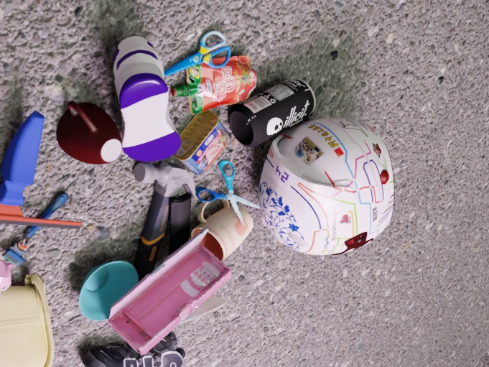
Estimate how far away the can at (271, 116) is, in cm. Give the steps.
Edges: (232, 131), (313, 91)
Actual size ≈ 16.2 cm
Size in the image = √((313 - 232)² + (131 - 91)²) = 90 px
Focal length ≈ 660 px
Distance = focal length × actual size / size in the image = 660 × 16.2 / 90 = 118.8 cm
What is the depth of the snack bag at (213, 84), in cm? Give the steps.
Edges: (171, 94), (256, 71)
Actual size ≈ 14.6 cm
Size in the image = √((256 - 171)² + (94 - 71)²) = 88 px
Distance = focal length × actual size / size in the image = 660 × 14.6 / 88 = 109.5 cm
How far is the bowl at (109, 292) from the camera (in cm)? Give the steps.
Edges: (128, 262), (84, 316)
Actual size ≈ 12.4 cm
Size in the image = √((128 - 84)² + (316 - 262)²) = 70 px
Distance = focal length × actual size / size in the image = 660 × 12.4 / 70 = 116.9 cm
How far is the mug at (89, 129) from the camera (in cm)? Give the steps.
Edges: (56, 137), (121, 137)
Actual size ≈ 9.6 cm
Size in the image = 121 - 56 = 65 px
Distance = focal length × actual size / size in the image = 660 × 9.6 / 65 = 97.5 cm
